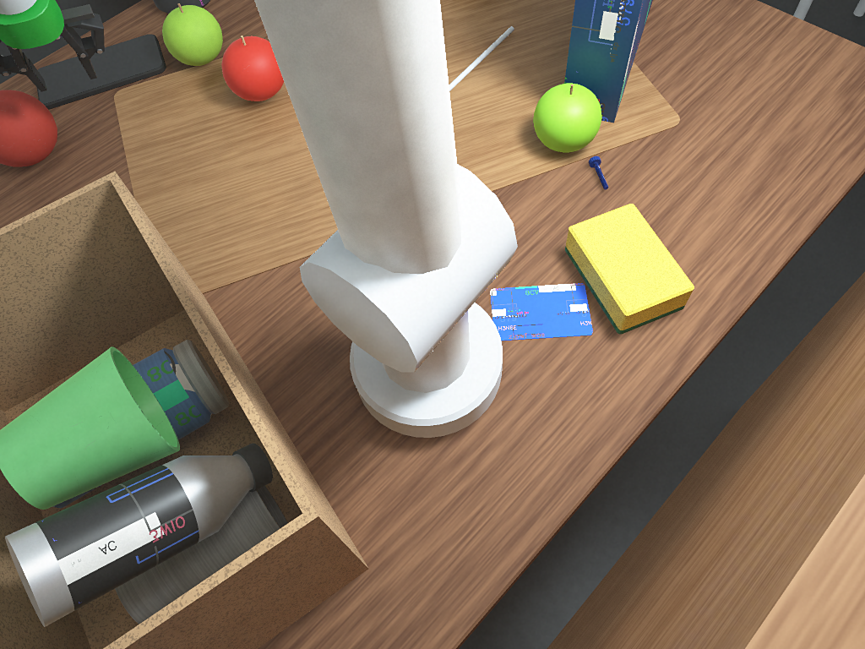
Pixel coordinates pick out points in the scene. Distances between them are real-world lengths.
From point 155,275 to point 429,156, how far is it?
0.344 metres

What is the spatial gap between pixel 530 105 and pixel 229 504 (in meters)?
0.517

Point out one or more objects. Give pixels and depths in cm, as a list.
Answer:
- card (541, 312): 58.1 cm
- bolt (596, 164): 65.1 cm

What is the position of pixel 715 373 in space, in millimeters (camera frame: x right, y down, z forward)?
(618, 106, 1417)

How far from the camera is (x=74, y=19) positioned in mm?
562

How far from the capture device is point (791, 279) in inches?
59.75

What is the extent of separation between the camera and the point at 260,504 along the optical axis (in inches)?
17.47

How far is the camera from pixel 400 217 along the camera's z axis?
1.080ft

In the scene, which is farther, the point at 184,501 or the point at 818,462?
the point at 184,501

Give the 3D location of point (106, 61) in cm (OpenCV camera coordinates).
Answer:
(-39.3, -31.7, 78.3)

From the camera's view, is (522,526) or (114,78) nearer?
(522,526)

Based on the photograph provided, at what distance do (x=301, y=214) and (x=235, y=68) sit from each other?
0.598ft

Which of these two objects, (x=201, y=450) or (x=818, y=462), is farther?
(x=201, y=450)

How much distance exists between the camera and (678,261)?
598 millimetres

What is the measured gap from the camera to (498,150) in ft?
2.224

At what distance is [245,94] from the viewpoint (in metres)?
0.709

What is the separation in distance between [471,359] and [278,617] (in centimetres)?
23.3

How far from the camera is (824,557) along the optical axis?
0.539 feet
